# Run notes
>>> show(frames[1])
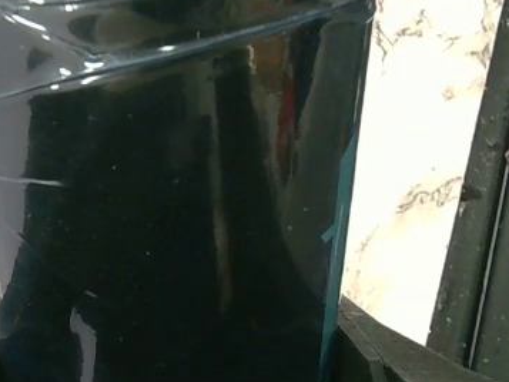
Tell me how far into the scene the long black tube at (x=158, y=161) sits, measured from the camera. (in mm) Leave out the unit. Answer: 74
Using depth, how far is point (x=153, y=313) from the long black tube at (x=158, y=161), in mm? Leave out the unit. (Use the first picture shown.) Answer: 23
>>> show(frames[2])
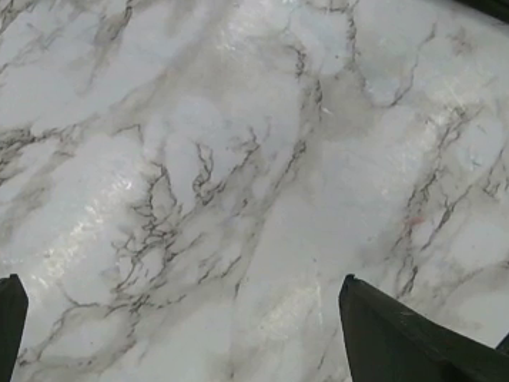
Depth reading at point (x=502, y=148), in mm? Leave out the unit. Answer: 344
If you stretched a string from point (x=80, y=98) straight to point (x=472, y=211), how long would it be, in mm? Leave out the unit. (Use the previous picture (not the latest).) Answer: 300
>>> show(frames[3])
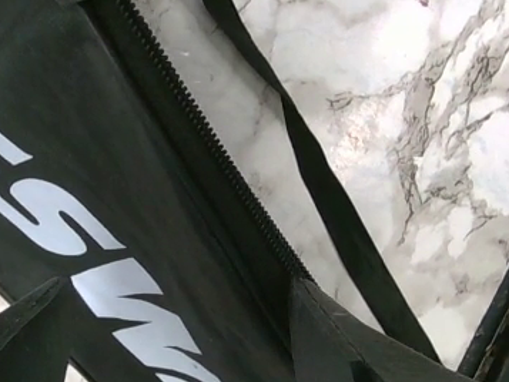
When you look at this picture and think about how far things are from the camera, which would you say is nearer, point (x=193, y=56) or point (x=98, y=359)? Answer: point (x=98, y=359)
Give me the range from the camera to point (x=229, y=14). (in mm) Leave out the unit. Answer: 285
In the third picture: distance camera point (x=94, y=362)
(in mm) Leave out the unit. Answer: 247
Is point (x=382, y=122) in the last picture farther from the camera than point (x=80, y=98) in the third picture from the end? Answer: yep
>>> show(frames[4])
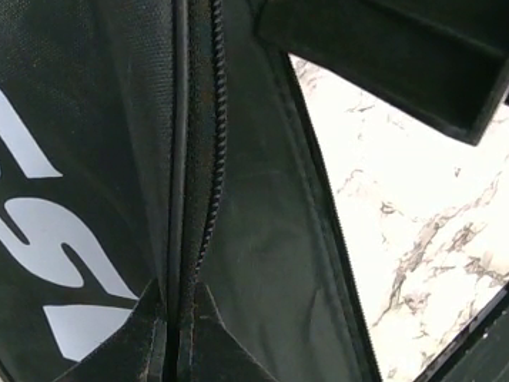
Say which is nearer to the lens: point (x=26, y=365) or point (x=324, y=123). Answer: point (x=26, y=365)
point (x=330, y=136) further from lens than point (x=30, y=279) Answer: yep
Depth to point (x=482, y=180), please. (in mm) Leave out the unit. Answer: 430
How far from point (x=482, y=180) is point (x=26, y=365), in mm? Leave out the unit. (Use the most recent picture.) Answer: 341
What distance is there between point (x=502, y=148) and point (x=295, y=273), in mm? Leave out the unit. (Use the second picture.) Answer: 143
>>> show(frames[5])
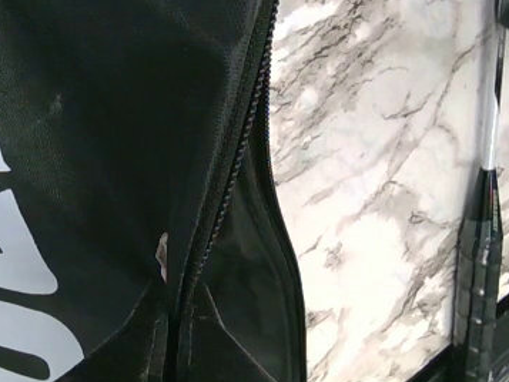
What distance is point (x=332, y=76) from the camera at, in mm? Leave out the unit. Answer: 282
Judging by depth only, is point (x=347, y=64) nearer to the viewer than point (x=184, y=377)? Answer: nope
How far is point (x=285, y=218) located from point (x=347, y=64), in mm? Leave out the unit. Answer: 83
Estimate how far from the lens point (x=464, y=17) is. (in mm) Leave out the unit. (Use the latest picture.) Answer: 312
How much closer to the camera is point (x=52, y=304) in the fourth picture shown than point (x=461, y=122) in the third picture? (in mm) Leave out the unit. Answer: 86
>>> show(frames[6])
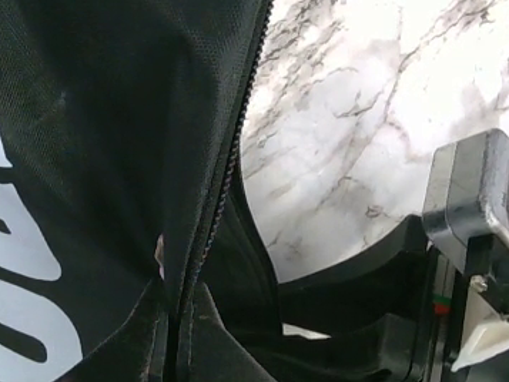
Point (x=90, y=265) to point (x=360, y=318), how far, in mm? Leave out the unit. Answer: 130
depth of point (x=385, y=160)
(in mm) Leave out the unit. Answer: 353
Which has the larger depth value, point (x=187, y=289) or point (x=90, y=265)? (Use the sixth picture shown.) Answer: point (x=90, y=265)
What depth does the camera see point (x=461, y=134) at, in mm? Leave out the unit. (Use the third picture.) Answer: 305
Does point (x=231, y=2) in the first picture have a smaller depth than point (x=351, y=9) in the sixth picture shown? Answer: yep
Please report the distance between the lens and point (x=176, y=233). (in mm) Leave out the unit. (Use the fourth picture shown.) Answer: 109
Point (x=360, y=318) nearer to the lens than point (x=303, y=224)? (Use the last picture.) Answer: yep
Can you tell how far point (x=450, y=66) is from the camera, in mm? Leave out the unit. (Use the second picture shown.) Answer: 339
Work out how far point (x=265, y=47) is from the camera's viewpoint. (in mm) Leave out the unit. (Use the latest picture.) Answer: 284
